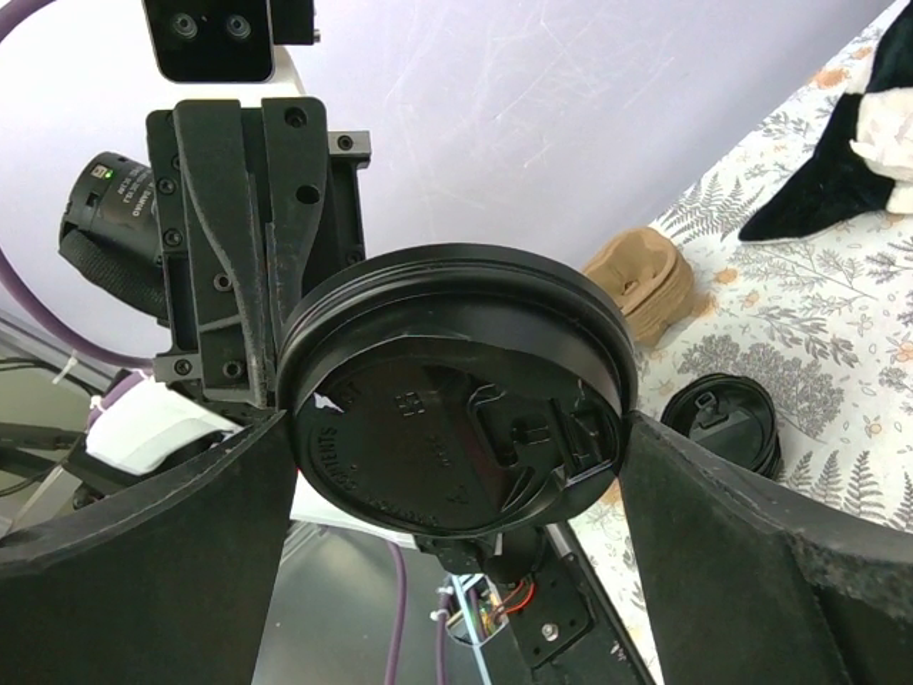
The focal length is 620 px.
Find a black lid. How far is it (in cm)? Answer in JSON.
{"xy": [719, 413], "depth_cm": 48.8}
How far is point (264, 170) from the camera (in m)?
0.217
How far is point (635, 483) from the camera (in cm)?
13.2
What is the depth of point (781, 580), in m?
0.072
